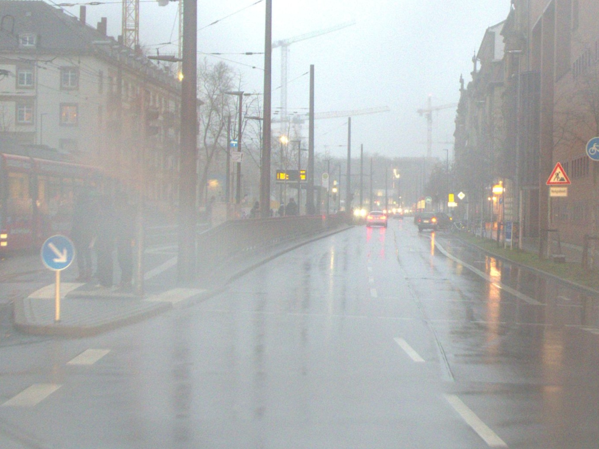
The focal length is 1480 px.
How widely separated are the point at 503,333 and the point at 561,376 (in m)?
2.36

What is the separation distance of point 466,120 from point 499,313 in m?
6.47

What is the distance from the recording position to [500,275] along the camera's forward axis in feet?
161

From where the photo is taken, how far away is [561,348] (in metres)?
48.9

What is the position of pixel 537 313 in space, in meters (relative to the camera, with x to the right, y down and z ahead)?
(7.90, 2.95, 48.97)

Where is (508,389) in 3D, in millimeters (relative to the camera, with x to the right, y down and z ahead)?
(6905, 5400, 48783)

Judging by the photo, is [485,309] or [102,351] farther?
[485,309]

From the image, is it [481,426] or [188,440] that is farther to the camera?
[188,440]

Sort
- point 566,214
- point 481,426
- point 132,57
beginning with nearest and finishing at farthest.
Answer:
point 481,426, point 132,57, point 566,214

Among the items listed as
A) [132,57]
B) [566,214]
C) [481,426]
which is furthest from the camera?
[566,214]

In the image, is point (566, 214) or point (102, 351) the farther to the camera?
point (566, 214)

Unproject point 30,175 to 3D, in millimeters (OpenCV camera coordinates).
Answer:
(-3193, -579, 17694)

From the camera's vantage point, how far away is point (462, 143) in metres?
49.3

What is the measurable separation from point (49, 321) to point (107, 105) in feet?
8.66

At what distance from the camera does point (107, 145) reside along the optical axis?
700 inches

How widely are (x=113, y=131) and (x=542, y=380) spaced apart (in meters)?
33.3

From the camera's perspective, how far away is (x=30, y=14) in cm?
1755

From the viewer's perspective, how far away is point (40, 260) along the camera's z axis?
17706 millimetres

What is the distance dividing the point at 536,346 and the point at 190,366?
107 ft

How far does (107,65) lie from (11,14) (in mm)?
1276

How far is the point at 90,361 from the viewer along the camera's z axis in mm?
17696

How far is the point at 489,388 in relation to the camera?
161ft

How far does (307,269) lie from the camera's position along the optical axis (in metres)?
17.9
